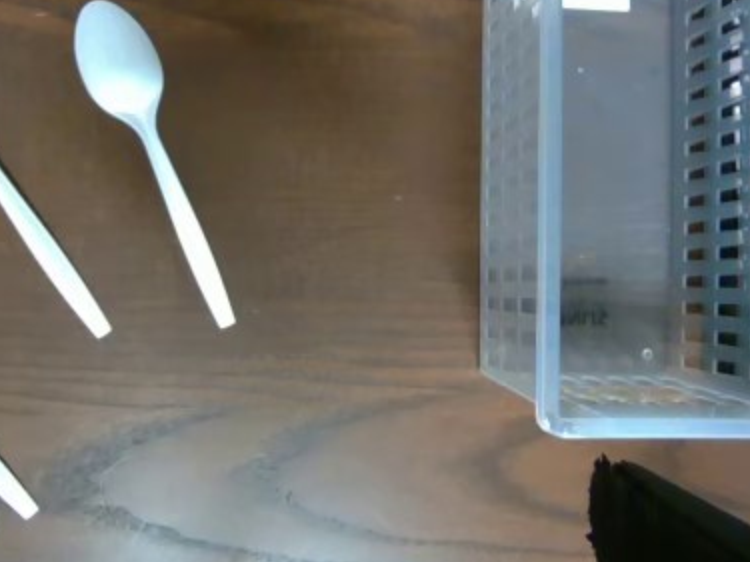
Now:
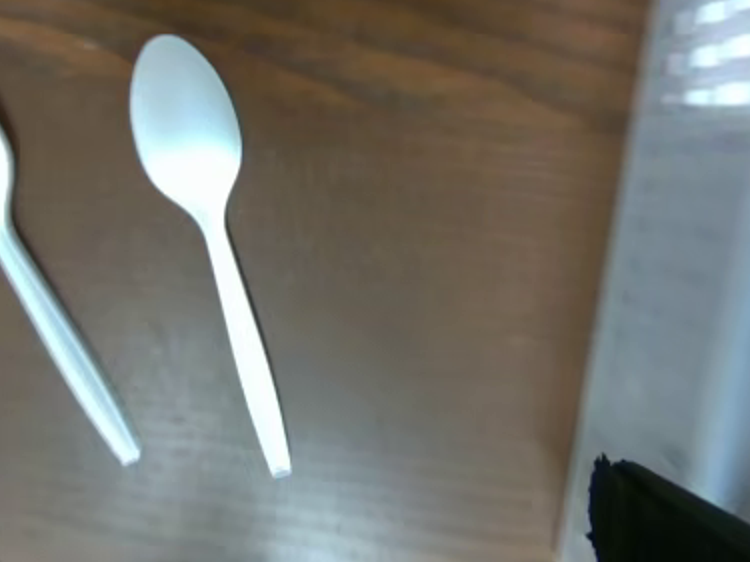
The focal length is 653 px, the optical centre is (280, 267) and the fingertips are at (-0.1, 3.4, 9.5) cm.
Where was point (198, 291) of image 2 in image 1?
[142, 188]
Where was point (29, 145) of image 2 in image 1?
out of view
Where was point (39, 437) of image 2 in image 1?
[24, 327]
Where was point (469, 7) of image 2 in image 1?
out of view
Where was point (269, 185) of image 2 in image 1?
[185, 98]
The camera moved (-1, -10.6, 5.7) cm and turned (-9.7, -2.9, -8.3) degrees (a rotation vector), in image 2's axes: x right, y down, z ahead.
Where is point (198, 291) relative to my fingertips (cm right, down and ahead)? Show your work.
Same point in image 1: (142, 188)
Lens distortion: small
Corrected for the turn = (142, 188) rotated by (9.7, 2.9, 8.3) degrees = (193, 56)
Shift in y = 56 - 291 = -235 px
Pixels from centre = 56 - 267 = -211 px
Depth = (focal length × move down - pixels from centre × move ahead) / shift = (653 × (-10.6) - (-211) × 5.7) / (-235) = (-6921.8 - (-1202.7)) / (-235) = -5719.1 / (-235) = 24.3 cm
Right of the camera = (x - centre x) × depth / focal length = (198 - 280) × 24.3 / 653 = -3.1 cm
Down from the camera = (y - centre y) × depth / focal length = (291 - 267) × 24.3 / 653 = 0.9 cm
From the fingertips = (right, down, depth) - fingertips = (-3.1, 0.9, 24.3) - (-0.1, 3.4, 9.5) = (-3.0, -2.5, 14.8) cm
If I closed now, would that point be between the fingertips? no
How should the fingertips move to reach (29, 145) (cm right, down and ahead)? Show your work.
Same point in image 1: out of view, so can't triangulate
Depth by eye ≈ 23.2 cm
Right of the camera = (x - centre x) × depth / focal length = (29 - 280) × 23.2 / 653 = -8.9 cm
Down from the camera = (y - centre y) × depth / focal length = (145 - 267) × 23.2 / 653 = -4.3 cm
From the fingertips = (right, down, depth) - fingertips = (-8.9, -4.3, 23.2) - (-0.1, 3.4, 9.5) = (-8.8, -7.7, 13.7) cm
If I closed now, would that point be between the fingertips? no
